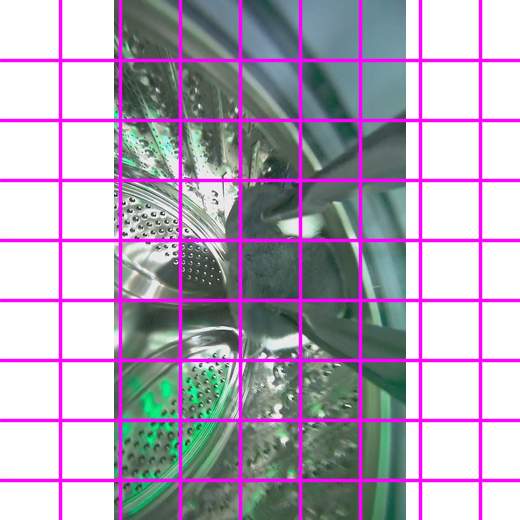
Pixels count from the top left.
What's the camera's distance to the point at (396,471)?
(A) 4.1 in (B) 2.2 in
A
